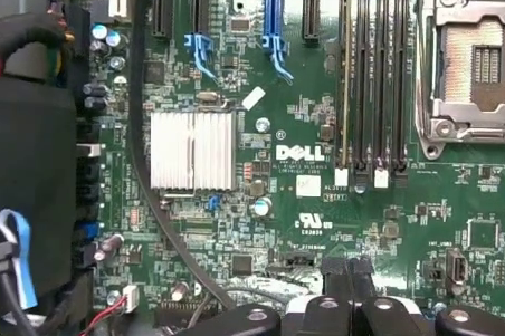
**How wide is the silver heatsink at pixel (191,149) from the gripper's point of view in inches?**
1.8 inches.

